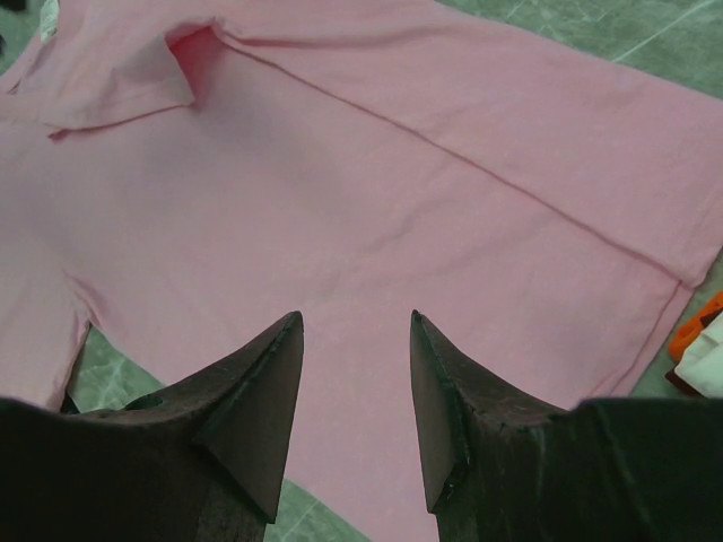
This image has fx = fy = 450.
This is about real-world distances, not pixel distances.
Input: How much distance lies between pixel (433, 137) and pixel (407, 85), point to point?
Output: 5 centimeters
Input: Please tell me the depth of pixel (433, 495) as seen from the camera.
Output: 9 centimeters
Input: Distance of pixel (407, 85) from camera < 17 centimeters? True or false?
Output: False
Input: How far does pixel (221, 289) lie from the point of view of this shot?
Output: 36 centimeters
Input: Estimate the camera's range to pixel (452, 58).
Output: 32 centimeters
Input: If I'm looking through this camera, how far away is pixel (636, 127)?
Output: 29 centimeters
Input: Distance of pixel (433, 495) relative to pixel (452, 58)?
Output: 31 centimeters
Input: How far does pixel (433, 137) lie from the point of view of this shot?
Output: 32 centimeters
